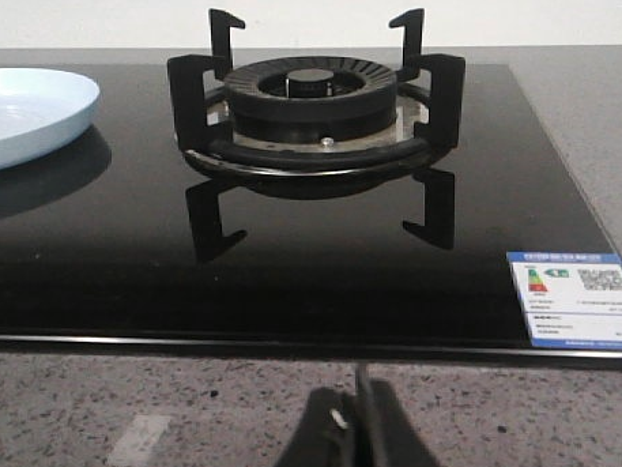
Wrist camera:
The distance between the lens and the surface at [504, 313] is 0.245m.
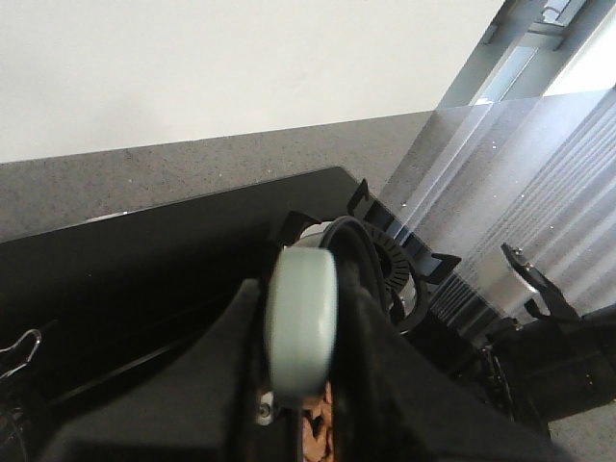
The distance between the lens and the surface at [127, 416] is 0.061m.
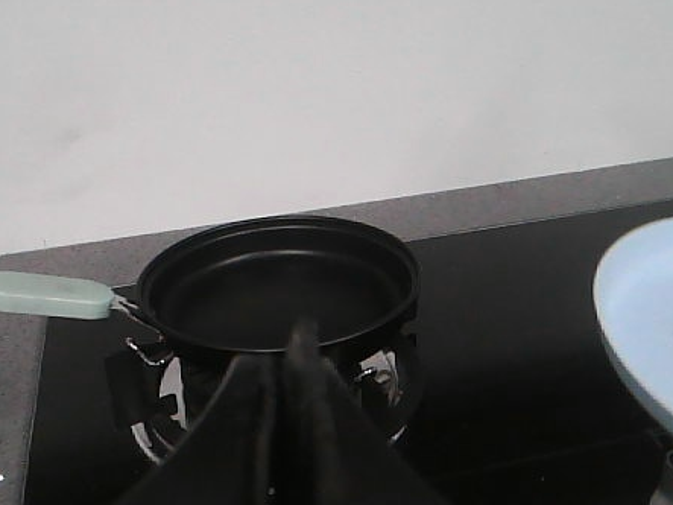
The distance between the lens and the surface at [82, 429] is 0.448m.
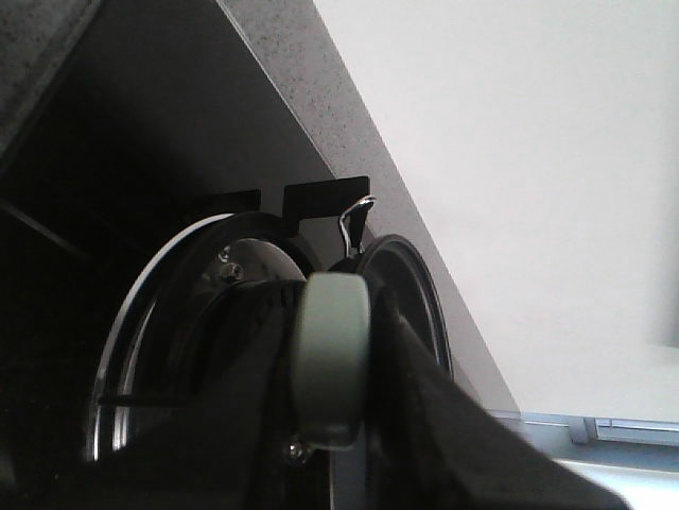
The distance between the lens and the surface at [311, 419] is 0.100m.
